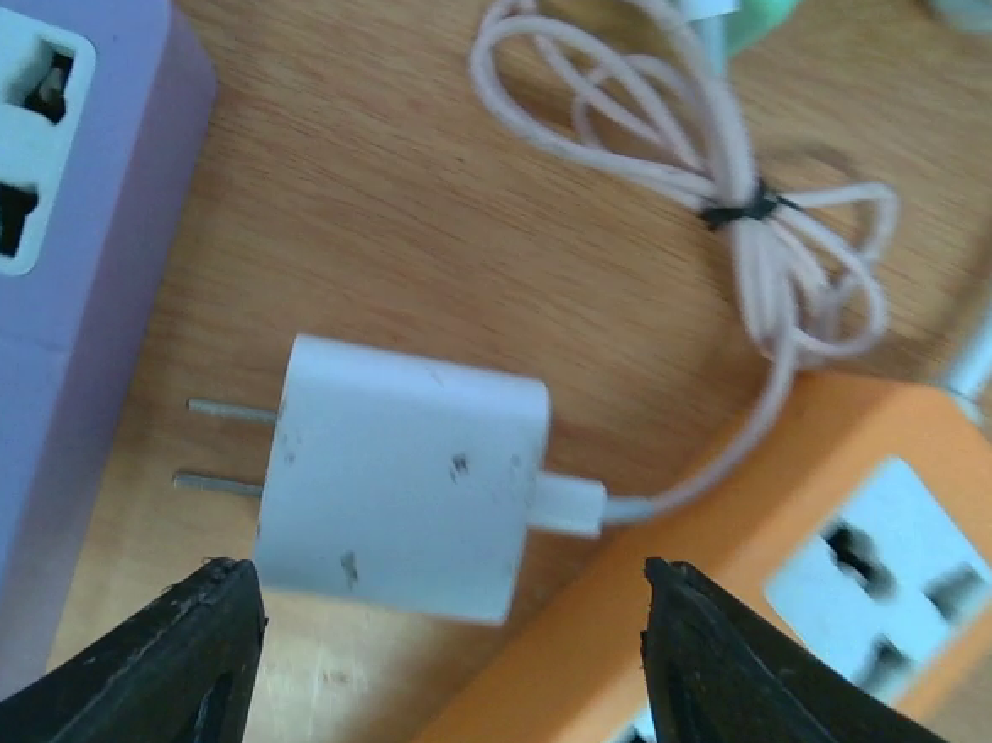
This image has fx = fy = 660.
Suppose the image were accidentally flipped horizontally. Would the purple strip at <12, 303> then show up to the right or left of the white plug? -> right
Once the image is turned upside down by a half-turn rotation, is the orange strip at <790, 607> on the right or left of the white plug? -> left
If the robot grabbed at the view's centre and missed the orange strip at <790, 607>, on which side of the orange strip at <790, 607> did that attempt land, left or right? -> left
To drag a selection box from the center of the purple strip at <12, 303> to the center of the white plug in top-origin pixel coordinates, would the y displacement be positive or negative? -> positive
